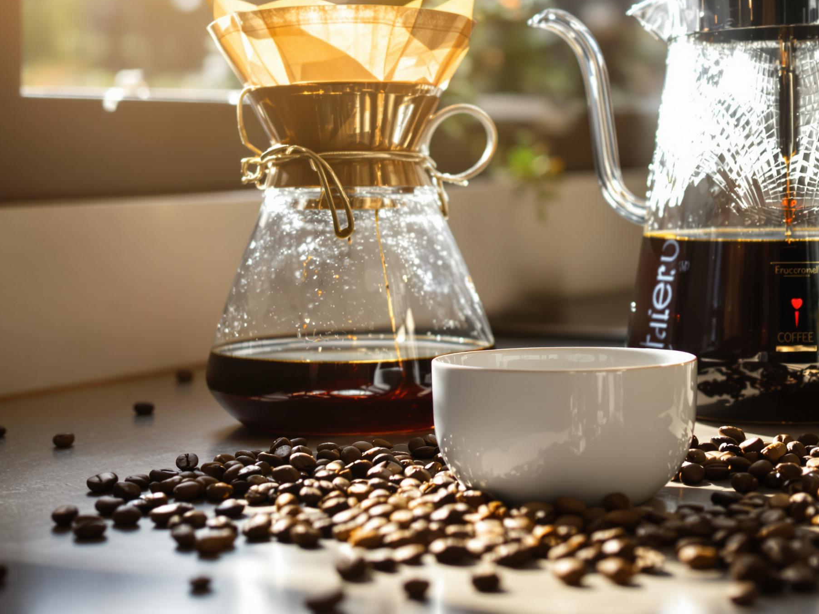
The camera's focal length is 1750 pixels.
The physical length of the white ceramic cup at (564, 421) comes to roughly 0.09 m.
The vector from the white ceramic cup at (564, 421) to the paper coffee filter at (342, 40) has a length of 0.22 m.
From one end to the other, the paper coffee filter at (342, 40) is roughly 0.11 m.
